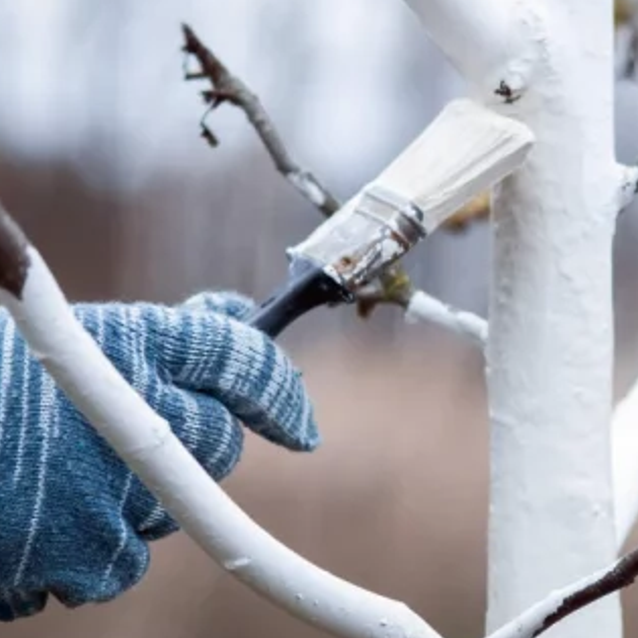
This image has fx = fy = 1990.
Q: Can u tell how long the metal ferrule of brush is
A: 40 mm
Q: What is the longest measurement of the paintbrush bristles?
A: 45 mm
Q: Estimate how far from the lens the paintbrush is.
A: 601 mm
